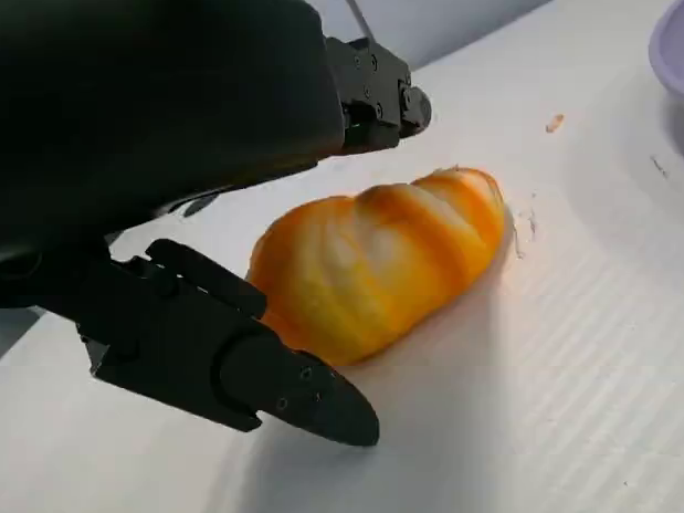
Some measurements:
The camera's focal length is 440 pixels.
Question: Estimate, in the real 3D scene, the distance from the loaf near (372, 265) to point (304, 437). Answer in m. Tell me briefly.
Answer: approx 0.058m

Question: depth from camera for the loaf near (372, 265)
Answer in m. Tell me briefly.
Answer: Somewhere near 0.129m.

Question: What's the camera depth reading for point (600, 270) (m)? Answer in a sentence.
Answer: The depth is 0.124m.

